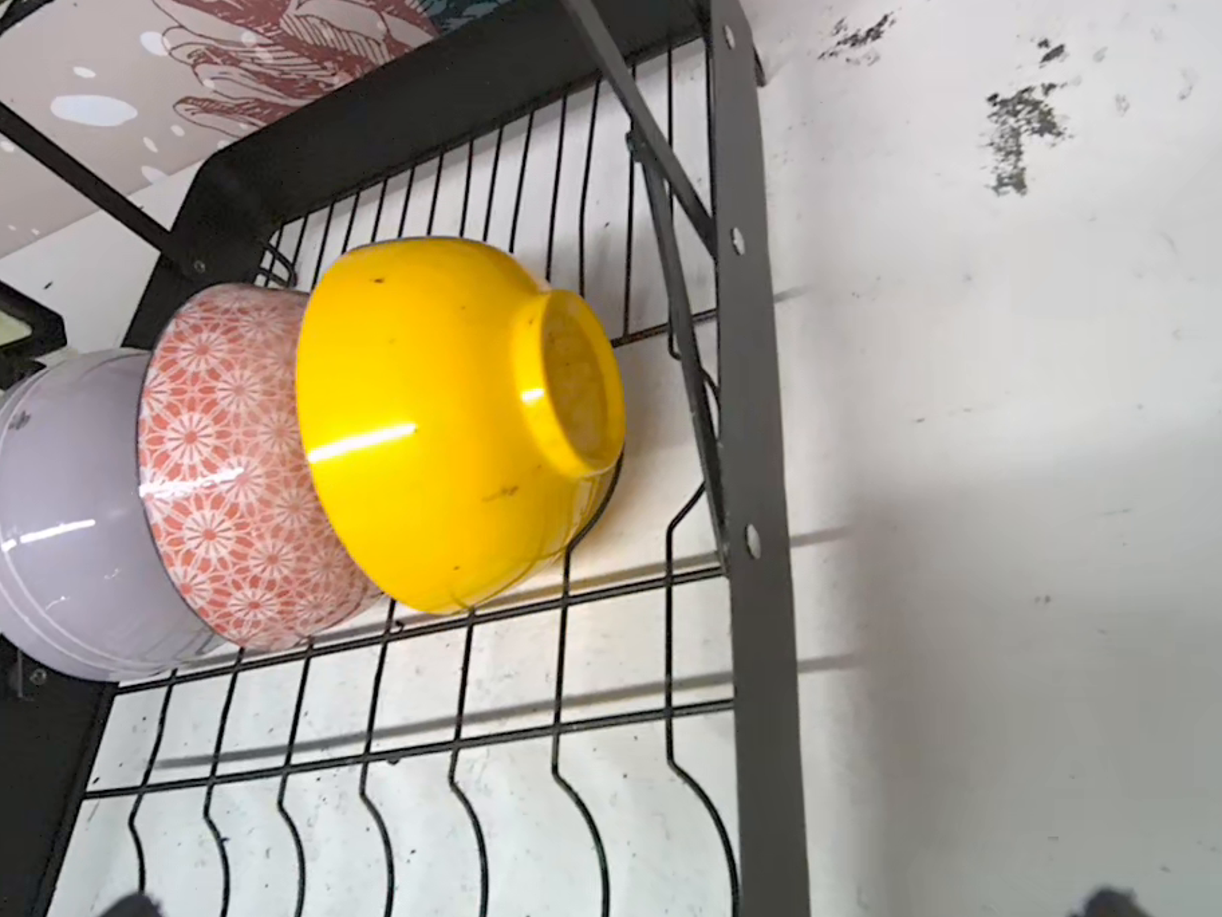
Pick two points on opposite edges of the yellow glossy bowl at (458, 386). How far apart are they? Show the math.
True size ≈ 9.6 cm
Opposite edges: (420, 239), (504, 588)
Apparent size = √((504 - 420)² + (588 - 239)²) = 359 px
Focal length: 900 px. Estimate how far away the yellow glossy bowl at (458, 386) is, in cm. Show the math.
Depth = focal length × true size / apparent size = 900 × 9.6 / 359 = 24.1 cm
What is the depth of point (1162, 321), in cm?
25.6
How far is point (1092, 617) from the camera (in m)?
0.23
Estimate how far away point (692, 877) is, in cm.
24.0
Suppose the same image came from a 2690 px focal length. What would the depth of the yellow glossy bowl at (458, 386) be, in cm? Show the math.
Depth = focal length × true size / apparent size = 2690 × 9.6 / 359 = 71.9 cm
